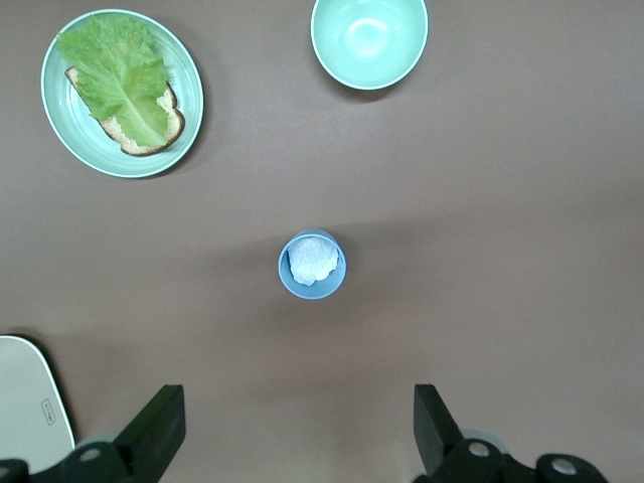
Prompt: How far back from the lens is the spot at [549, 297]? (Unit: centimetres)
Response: ~58 cm

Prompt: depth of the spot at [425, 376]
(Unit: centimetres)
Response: ~60 cm

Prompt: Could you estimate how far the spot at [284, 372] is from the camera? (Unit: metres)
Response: ~0.60 m

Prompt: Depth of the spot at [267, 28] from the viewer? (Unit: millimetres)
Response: ~491 mm

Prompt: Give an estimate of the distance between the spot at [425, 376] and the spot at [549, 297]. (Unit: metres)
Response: ~0.22 m

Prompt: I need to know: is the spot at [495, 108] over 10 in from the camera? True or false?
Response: true

